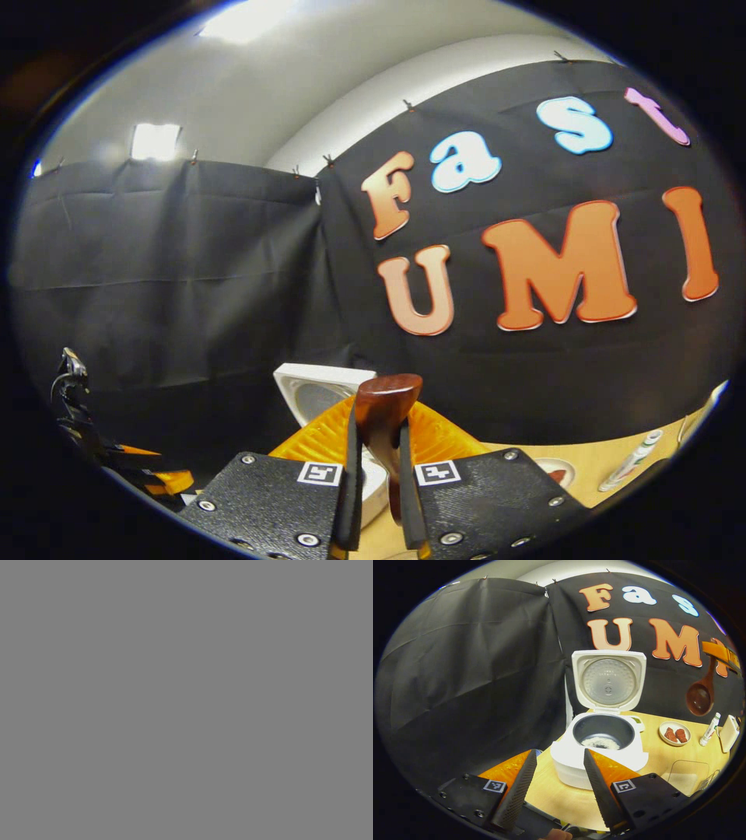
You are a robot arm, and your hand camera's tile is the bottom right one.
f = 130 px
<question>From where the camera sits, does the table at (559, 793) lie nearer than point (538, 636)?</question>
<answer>yes</answer>
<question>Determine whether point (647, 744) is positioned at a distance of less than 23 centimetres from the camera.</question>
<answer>no</answer>
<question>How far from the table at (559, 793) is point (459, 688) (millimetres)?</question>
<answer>606 millimetres</answer>
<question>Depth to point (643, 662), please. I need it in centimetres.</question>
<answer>28.9 centimetres</answer>
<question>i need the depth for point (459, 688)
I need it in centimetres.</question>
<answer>42.1 centimetres</answer>
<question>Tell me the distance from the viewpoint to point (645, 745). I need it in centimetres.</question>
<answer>40.3 centimetres</answer>
